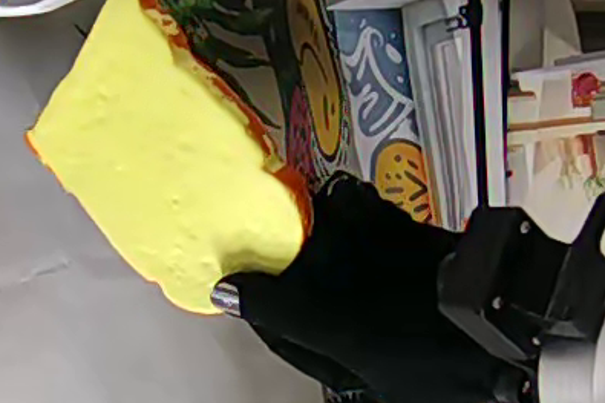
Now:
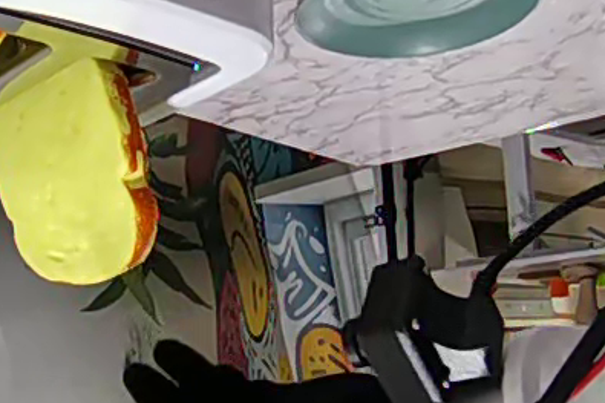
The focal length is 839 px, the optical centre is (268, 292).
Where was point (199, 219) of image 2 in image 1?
[266, 32]
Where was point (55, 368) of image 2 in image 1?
hidden
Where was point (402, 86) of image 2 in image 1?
out of view
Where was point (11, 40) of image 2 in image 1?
out of view
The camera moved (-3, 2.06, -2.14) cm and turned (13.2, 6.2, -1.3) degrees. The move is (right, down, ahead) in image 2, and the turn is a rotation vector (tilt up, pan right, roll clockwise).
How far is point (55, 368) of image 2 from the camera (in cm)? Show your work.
In image 1: hidden, so can't triangulate
Depth ≈ 103.0 cm
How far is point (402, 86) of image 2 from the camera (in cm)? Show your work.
In image 1: out of view, so can't triangulate
Depth ≈ 86.9 cm
